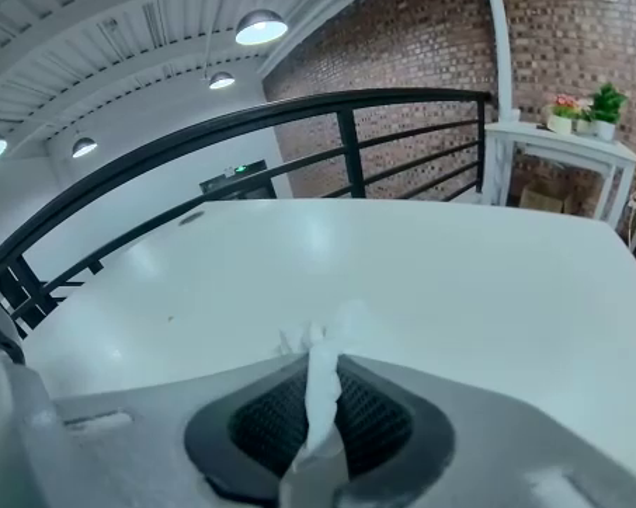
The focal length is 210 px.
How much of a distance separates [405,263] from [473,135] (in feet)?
7.40

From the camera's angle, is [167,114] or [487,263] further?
[167,114]

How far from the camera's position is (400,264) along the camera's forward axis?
0.17 metres

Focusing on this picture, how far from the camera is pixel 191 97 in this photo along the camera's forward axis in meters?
3.81

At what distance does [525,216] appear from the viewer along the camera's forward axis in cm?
17.2

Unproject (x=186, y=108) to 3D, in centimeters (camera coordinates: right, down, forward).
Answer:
(-303.4, -326.6, 384.9)

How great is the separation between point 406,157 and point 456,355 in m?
2.79

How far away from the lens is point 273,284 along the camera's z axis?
18.6 cm

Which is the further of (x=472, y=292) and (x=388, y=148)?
(x=388, y=148)

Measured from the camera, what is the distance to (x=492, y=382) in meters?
0.08

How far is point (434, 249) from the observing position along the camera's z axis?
0.17 m

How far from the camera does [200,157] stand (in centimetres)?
451.5

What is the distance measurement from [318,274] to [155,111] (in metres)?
5.83

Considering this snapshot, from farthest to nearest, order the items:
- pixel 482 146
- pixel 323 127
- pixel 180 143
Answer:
1. pixel 323 127
2. pixel 482 146
3. pixel 180 143

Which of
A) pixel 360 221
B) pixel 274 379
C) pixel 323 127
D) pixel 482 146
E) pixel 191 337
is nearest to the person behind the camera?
pixel 274 379

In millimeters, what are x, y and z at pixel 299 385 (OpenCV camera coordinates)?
(-9, 62, 92)

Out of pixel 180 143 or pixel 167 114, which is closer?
pixel 180 143

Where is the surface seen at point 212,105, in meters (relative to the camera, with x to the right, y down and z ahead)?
(-2.513, -3.456, 4.130)

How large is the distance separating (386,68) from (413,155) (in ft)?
3.56

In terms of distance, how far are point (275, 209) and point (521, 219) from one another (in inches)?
13.27

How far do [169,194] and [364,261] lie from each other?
5.74 meters

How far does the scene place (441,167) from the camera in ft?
6.68

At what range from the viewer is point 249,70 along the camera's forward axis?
4.15m
